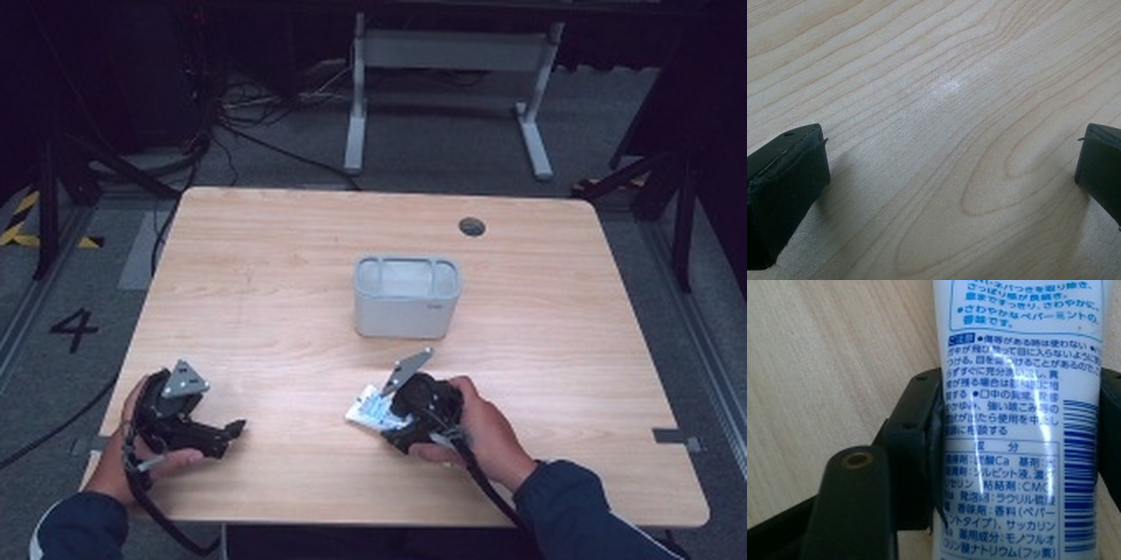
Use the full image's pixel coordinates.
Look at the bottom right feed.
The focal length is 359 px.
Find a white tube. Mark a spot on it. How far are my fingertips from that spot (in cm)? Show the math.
Where the fingertips would meet: pixel (1016, 397), depth ~ 11.2 cm
White tube: pixel (1019, 377), depth ~ 7.9 cm
Ahead = object depth - fingertip depth = 7.9 - 11.2 = -3.3 cm
Right of the fingertips ~ -0.2 cm
Down from the fingertips ~ -0.7 cm
Total distance = sqrt(ahead**2 + right**2 + down**2) = sqrt((-3.3)**2 + (-0.2)**2 + (-0.7)**2) = 3.4 cm
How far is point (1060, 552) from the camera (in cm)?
7.3
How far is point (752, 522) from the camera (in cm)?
10.5
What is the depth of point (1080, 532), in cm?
7.5
